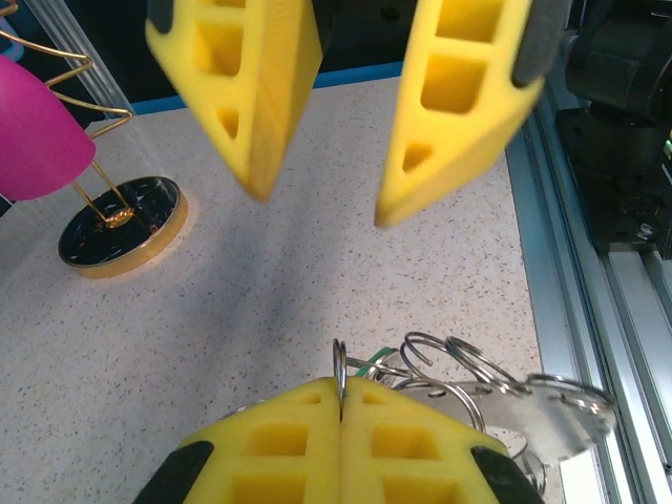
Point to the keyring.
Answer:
(431,358)

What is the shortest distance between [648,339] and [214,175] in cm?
48.4

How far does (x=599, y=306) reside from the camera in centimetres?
30.1

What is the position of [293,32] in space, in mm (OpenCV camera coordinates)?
(-10, -52, 97)

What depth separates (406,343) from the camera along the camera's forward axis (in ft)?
1.01

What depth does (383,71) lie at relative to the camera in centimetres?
63.4

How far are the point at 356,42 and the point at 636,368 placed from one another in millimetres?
570

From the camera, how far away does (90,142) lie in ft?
1.12

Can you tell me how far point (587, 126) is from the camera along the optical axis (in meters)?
0.36

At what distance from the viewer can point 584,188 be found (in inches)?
14.42

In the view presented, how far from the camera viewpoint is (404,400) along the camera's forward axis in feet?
0.26

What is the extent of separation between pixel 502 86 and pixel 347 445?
0.07 metres

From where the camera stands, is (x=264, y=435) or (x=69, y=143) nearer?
(x=264, y=435)

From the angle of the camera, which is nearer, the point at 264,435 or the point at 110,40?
the point at 264,435

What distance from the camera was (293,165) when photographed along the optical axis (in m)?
0.51

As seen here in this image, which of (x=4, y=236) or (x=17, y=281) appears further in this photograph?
(x=4, y=236)

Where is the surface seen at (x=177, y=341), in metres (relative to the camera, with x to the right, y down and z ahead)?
(-0.144, 0.082, 0.371)

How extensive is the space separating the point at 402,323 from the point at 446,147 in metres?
0.27
